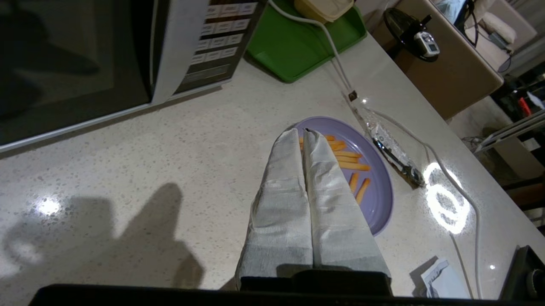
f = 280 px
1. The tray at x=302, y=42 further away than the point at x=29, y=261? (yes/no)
Yes
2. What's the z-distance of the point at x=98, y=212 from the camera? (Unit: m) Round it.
Roughly 0.26m.
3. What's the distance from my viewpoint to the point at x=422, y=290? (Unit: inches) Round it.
The depth is 16in.
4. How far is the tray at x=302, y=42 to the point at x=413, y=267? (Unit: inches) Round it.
Straight line: 17in.
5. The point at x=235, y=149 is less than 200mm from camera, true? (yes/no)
No
